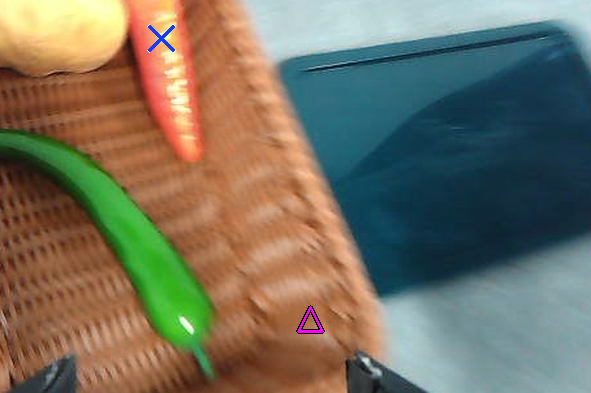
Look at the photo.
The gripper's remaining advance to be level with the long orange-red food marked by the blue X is 21.7 cm.
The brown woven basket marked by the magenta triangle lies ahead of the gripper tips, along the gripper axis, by 14.7 cm.
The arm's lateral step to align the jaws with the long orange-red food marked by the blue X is 2.8 cm left.
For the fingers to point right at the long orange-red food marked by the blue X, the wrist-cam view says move up.
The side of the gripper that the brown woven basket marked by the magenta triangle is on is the right.
